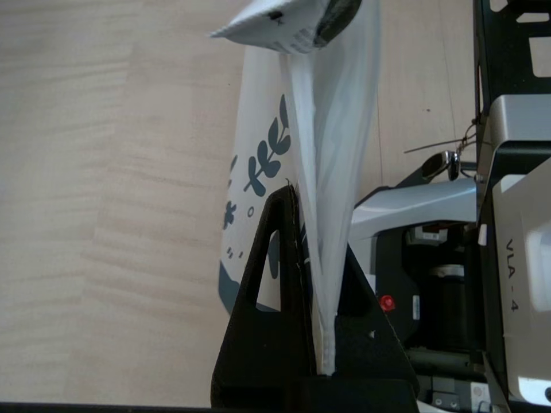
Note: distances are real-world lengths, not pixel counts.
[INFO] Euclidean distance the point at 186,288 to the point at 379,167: 92 centimetres
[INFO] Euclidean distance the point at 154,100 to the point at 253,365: 20 centimetres
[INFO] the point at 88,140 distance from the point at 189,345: 14 centimetres
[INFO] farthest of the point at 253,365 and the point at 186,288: the point at 186,288
